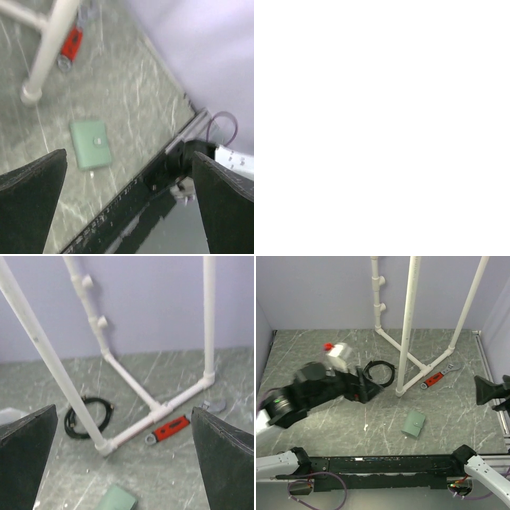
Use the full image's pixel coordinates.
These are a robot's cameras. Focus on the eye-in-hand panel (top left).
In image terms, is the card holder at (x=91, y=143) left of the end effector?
Yes
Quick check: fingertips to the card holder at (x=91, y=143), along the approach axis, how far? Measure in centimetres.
22.4
